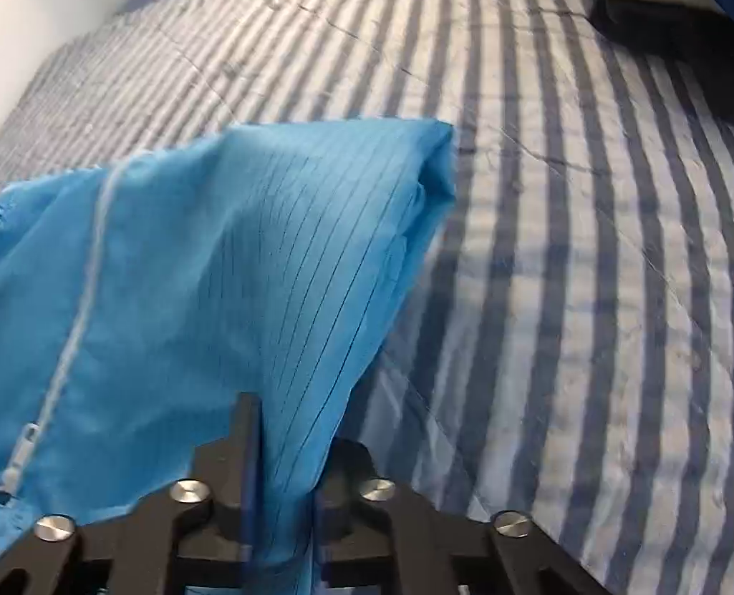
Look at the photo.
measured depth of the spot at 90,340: 154 millimeters
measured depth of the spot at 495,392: 162 millimeters
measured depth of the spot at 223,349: 138 millimeters
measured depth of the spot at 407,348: 173 millimeters
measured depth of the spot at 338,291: 103 millimeters
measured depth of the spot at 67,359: 152 millimeters
